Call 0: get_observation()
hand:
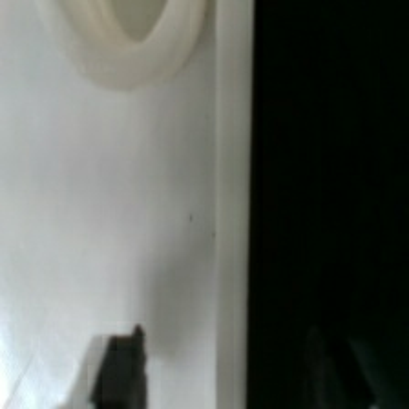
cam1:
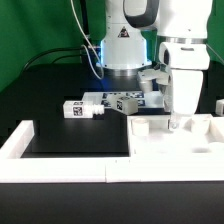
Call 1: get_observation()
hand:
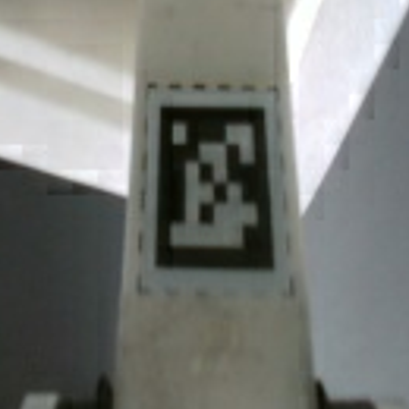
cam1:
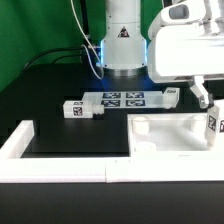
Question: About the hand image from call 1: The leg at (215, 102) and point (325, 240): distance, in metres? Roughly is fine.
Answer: 0.15 metres

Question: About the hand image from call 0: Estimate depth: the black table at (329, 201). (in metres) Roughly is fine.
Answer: 0.09 metres

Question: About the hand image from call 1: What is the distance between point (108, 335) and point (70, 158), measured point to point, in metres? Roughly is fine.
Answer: 0.14 metres

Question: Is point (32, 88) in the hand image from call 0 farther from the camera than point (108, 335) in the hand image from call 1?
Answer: No

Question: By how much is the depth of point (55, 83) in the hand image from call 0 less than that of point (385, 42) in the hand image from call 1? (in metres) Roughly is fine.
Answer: 0.04 metres

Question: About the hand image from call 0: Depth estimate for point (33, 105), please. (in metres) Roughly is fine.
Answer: 0.09 metres

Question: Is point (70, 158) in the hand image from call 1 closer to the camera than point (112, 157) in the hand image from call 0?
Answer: No

